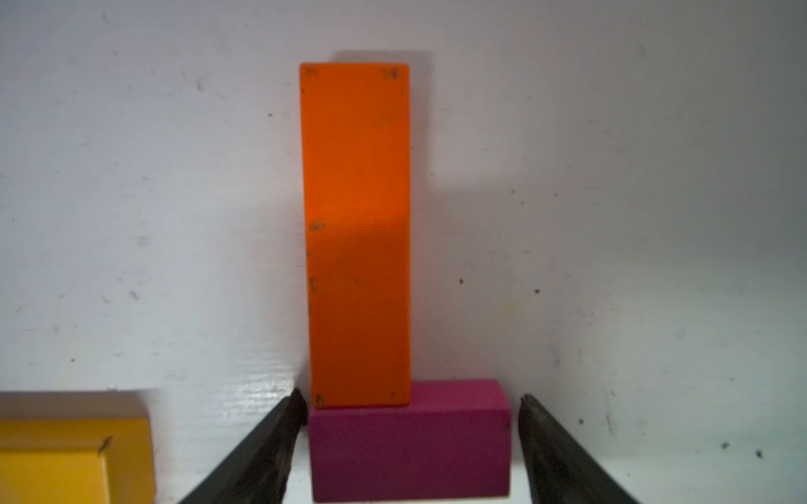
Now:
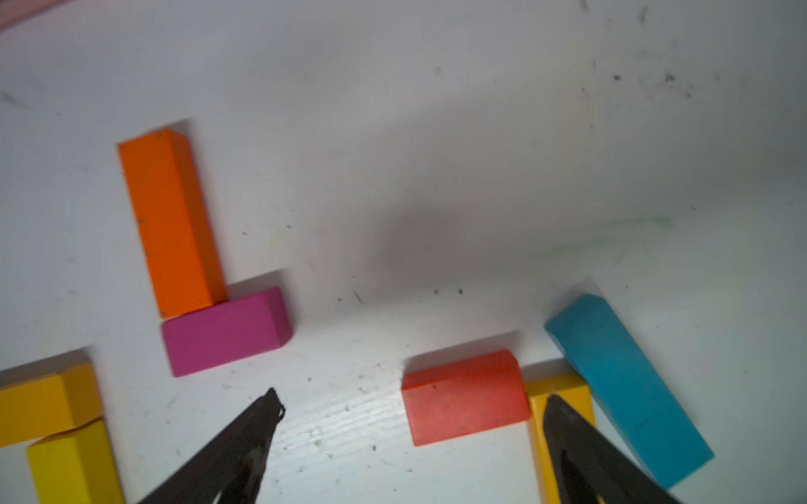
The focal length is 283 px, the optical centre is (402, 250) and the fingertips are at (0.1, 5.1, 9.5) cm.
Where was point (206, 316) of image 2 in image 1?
[393, 422]
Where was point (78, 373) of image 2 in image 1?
[130, 451]
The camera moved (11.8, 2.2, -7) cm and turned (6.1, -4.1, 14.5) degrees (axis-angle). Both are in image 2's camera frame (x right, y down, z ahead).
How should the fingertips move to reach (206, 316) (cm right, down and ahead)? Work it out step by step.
Same point in image 1: (393, 422)
Lens distortion: small
Corrected for the turn = (393, 422) rotated by (-6.1, 4.1, -14.5) degrees = (464, 461)
Shift in x = 464 - 206 = 258 px
Pixels from centre = 464 - 402 = 62 px
Depth = (focal length × move right - pixels from centre × move ahead) / shift = (283 × 11.8 - 62 × (-7)) / 258 = (3339.4 - (-434)) / 258 = 3773.4 / 258 = 14.6 cm
Right of the camera ≈ -10.1 cm
Down from the camera ≈ 3.2 cm
Offset = (right, down, depth) - fingertips = (-10.1, 3.2, 14.6) - (0.1, 5.1, 9.5) = (-10.2, -1.9, 5.1) cm
Between the fingers? no
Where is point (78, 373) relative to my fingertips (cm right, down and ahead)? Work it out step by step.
Same point in image 1: (130, 451)
Lens distortion: small
Corrected for the turn = (130, 451) rotated by (-6.1, 4.1, -14.5) degrees = (206, 550)
Shift in y = 550 - 373 = 177 px
Pixels from centre = 550 - 250 = 300 px
Depth = (focal length × move down - pixels from centre × move ahead) / shift = (283 × 2.2 - 300 × (-7)) / 177 = (622.6 - (-2100)) / 177 = 2722.6 / 177 = 15.4 cm
Right of the camera ≈ -17.7 cm
Down from the camera ≈ 6.3 cm
Offset = (right, down, depth) - fingertips = (-17.7, 6.3, 15.4) - (0.1, 5.1, 9.5) = (-17.8, 1.2, 5.9) cm
Between the fingers? no
